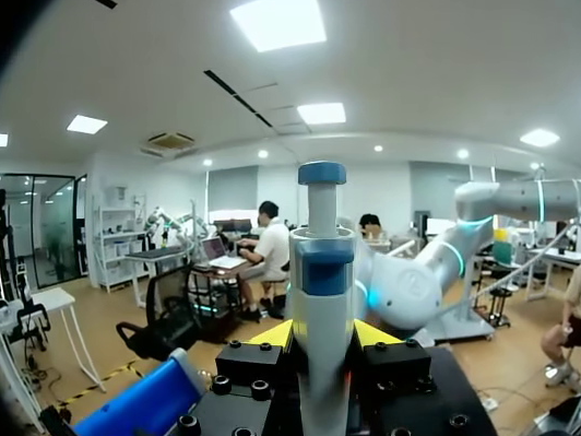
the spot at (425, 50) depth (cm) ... 137
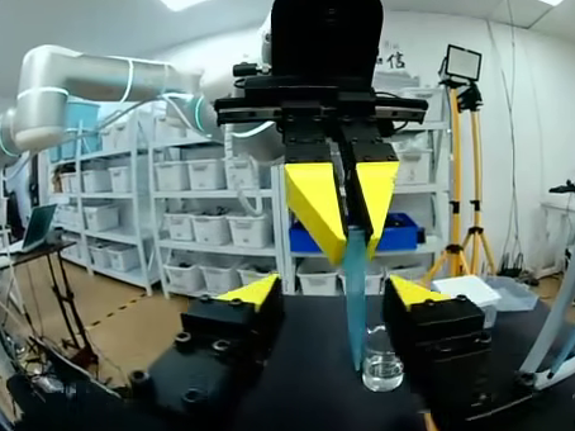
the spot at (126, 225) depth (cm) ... 286
